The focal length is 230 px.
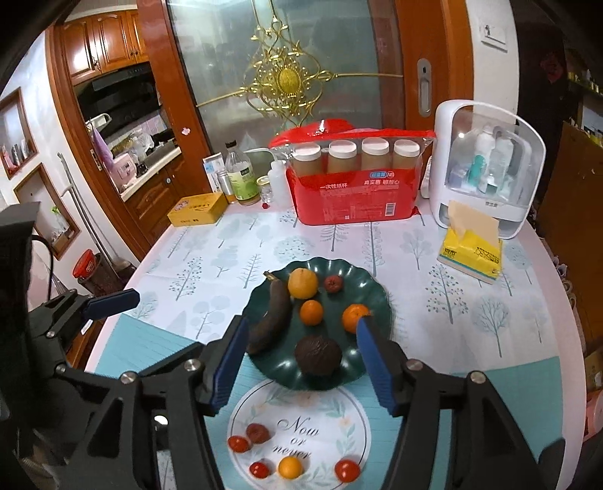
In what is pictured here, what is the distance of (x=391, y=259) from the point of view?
0.44 meters

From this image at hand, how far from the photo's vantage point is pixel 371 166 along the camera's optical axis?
40.8cm

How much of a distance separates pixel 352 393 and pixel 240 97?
2.449ft

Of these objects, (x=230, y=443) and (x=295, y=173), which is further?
(x=295, y=173)

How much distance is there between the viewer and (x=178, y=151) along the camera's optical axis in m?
1.46

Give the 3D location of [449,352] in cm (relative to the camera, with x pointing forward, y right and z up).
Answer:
(28.8, 23.2, -14.8)

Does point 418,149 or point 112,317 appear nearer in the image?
point 418,149

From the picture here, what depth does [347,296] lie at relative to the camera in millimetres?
390

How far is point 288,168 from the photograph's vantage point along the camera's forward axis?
0.44m

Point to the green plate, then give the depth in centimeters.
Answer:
(260, 301), 39.6 centimeters

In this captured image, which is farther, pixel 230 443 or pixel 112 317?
pixel 112 317

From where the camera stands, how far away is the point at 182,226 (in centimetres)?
65.6

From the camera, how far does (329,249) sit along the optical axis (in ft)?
1.59

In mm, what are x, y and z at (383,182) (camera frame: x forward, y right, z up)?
(428, 165, 156)

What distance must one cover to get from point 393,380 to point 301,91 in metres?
0.64

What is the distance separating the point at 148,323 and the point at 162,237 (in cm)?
32.4

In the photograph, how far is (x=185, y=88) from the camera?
48.5cm

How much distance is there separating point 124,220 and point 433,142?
4.805ft

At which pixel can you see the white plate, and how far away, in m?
[339, 406], 0.273 m

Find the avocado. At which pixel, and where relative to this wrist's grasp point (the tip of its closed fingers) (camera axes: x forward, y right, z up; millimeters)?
[319,356], offset (146, 20, -88)
